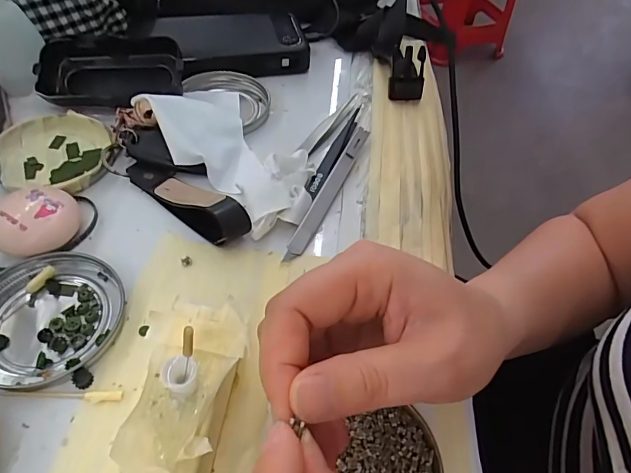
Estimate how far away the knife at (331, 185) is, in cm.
30.7
